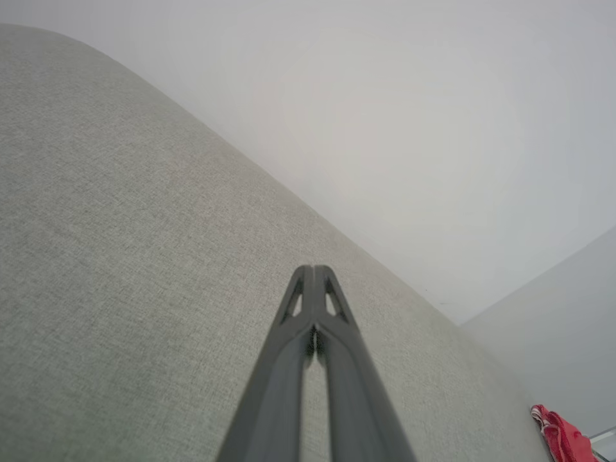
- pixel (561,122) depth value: 55.4 cm
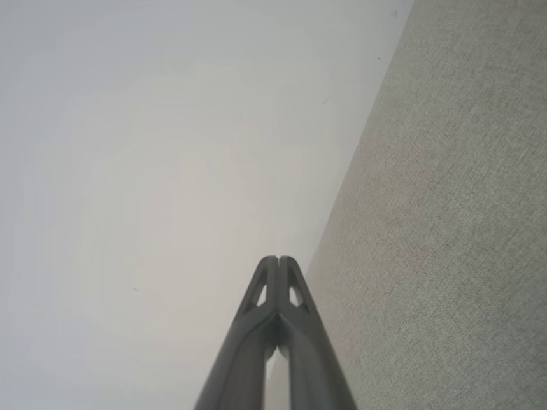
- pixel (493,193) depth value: 16.7 cm
